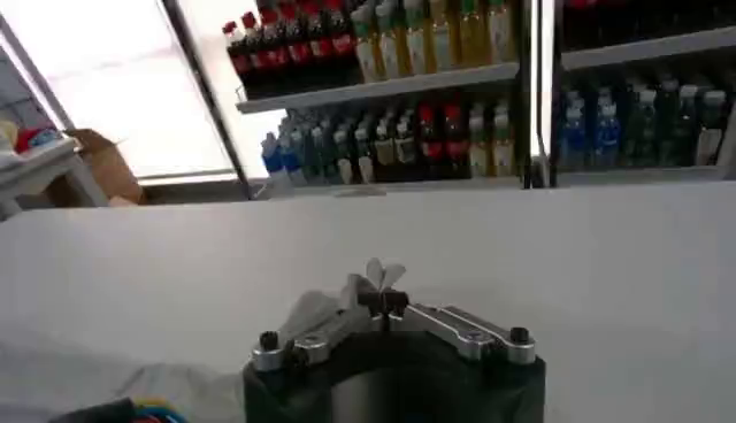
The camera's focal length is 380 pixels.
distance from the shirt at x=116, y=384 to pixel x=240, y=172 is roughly 113 cm
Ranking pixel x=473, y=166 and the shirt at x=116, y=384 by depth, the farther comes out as pixel x=473, y=166.
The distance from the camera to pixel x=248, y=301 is 32 cm.
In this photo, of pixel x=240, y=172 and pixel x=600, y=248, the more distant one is pixel x=240, y=172.
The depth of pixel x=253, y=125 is 208 cm.
